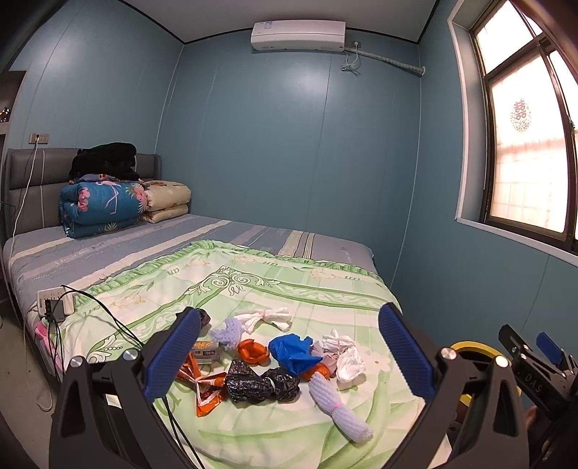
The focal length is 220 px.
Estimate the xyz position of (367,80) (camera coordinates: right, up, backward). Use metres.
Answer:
(0.701, 1.475, -1.492)

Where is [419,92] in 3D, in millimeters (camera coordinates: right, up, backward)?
(1180, 1389, -1398)

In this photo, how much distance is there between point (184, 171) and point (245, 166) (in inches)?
28.16

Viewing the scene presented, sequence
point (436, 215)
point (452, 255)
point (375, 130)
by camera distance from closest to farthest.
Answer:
1. point (452, 255)
2. point (436, 215)
3. point (375, 130)

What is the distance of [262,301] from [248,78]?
6.936 ft

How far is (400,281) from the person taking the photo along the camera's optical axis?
1651 millimetres

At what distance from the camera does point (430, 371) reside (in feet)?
0.207

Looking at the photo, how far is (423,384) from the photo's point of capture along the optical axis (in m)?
0.065

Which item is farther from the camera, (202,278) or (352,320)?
(202,278)

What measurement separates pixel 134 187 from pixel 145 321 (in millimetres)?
1264

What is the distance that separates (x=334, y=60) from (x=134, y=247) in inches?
86.67

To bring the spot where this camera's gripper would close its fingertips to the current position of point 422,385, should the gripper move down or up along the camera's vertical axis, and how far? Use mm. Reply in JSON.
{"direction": "down", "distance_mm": 22}

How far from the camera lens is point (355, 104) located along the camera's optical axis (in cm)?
158.2

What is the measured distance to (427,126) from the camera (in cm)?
132.4

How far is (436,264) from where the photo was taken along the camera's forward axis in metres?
1.079

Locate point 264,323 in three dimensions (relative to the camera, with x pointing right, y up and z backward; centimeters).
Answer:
(-6.6, -20.4, -55.7)

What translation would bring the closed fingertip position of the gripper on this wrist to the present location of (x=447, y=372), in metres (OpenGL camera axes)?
(0.057, -0.011, 0.076)

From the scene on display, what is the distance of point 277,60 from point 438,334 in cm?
252.6

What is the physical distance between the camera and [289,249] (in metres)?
1.368

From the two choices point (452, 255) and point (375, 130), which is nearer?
point (452, 255)

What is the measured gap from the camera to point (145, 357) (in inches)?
2.69

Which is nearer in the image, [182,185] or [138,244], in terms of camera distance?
[138,244]

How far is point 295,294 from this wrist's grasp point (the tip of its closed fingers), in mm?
613

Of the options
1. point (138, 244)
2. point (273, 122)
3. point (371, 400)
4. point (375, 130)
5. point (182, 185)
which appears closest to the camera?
point (371, 400)

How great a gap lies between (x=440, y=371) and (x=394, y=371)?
1.394 ft

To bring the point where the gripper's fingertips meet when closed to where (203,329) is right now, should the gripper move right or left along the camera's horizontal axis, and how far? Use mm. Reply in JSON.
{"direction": "left", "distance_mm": 209}

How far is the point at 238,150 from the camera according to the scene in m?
1.894
